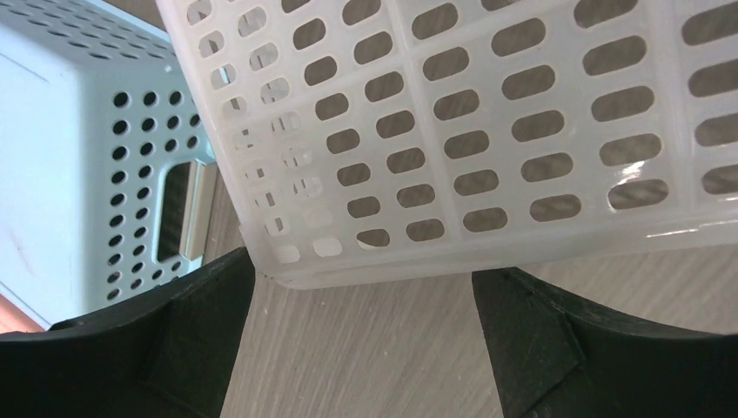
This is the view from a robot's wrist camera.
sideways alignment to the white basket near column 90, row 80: left 12.4 centimetres
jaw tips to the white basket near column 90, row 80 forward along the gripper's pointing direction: 7.2 centimetres
